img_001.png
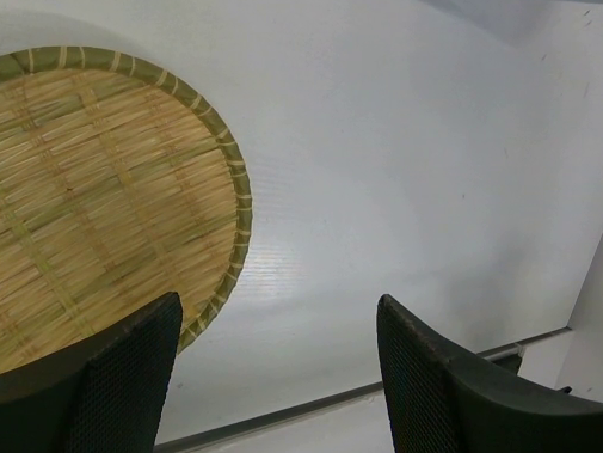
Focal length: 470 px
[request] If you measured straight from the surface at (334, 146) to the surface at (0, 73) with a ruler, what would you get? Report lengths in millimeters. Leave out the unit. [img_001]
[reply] 207
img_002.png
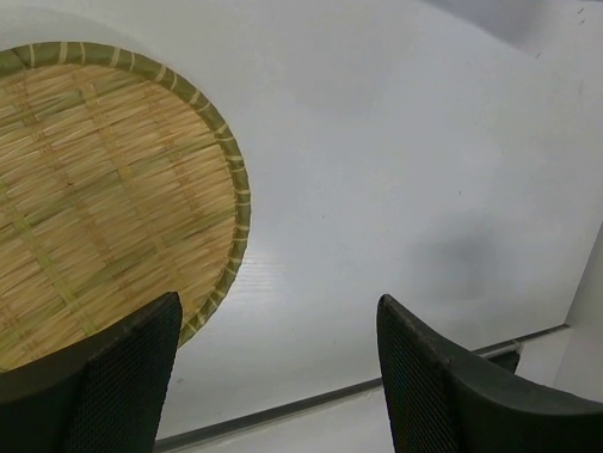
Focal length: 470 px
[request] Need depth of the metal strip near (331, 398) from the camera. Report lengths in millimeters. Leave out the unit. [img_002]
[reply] 429
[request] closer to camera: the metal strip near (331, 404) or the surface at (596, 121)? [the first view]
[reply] metal strip near (331, 404)
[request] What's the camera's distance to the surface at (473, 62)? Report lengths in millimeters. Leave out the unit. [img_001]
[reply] 403
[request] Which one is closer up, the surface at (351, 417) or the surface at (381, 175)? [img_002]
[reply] surface at (381, 175)
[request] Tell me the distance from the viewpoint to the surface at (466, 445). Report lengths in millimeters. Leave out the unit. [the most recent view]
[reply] 69
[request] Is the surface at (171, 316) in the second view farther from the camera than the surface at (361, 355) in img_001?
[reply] no
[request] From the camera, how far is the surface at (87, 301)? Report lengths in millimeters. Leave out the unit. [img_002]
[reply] 248
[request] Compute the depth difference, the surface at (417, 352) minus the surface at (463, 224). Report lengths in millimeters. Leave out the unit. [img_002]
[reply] -383
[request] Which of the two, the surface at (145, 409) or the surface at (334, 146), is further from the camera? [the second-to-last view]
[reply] surface at (334, 146)
